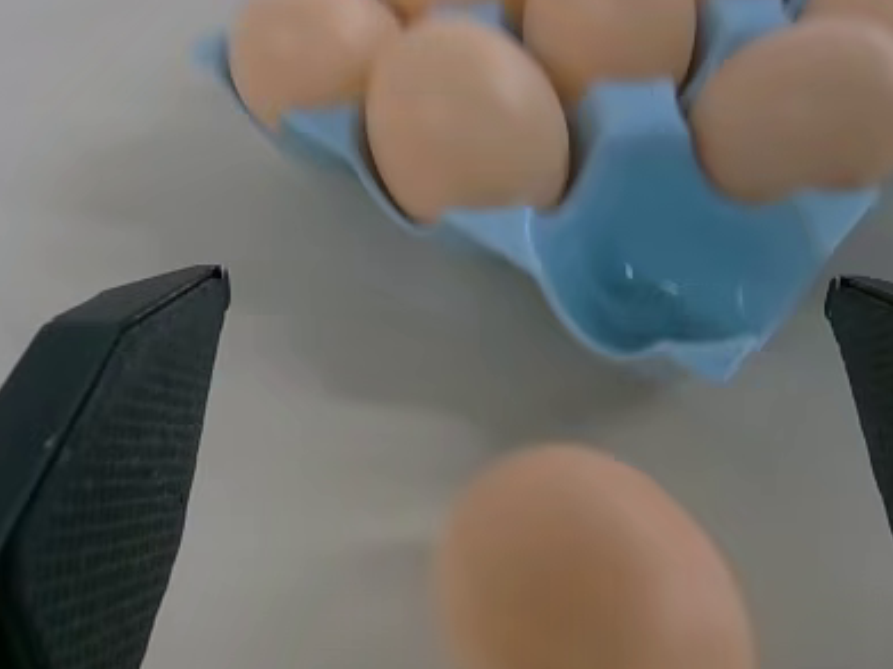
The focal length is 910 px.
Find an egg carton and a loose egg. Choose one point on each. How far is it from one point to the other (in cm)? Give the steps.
Egg carton: at (663, 288), depth: about 17.6 cm
Loose egg: at (597, 613), depth: about 10.6 cm
Offset across the image: about 4.2 cm
Depth offset = 17.6 - 10.6 = 7.0 cm
Total distance = sqrt(offset across the image^2 + depth offset^2) = sqrt(4.2^2 + 7.0^2) = 8.2 cm
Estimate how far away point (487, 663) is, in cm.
11.0
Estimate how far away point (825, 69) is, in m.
0.174
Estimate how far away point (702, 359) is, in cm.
13.9
